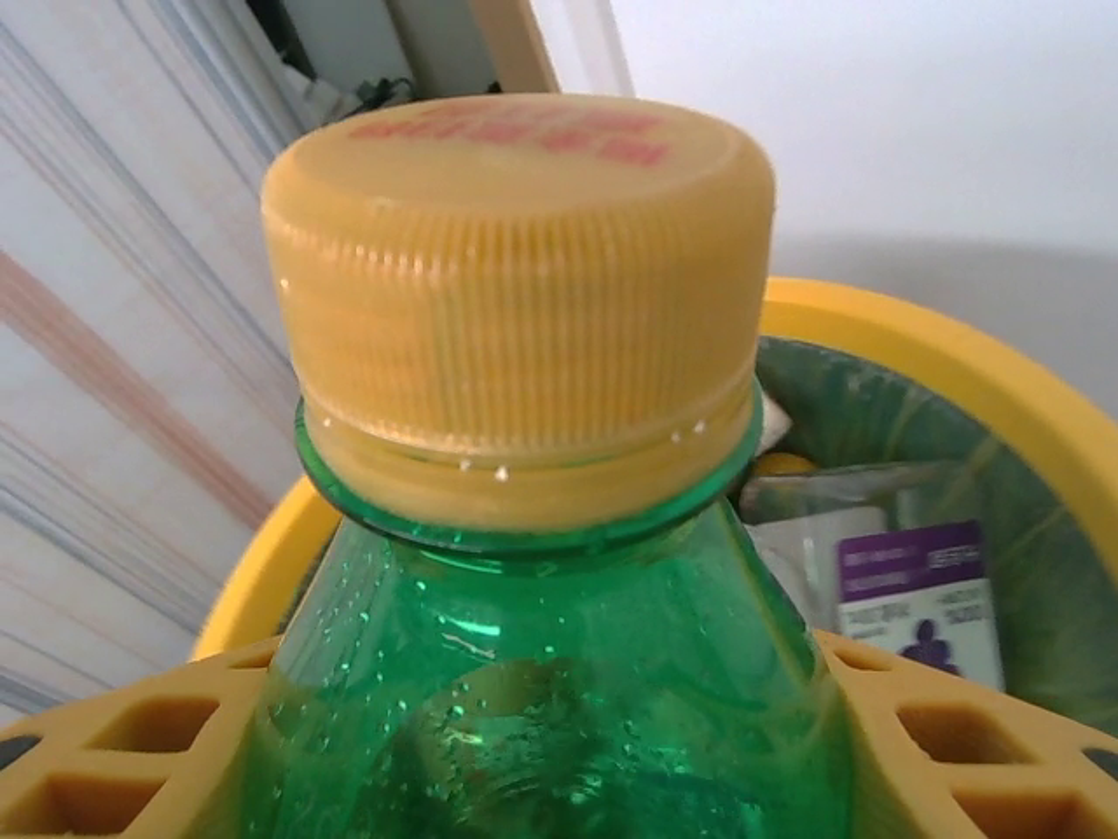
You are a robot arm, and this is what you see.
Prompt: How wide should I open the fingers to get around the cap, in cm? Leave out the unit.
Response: 4.2

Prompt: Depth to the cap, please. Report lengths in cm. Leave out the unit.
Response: 5.0

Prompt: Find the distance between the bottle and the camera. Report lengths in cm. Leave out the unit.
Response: 6.2

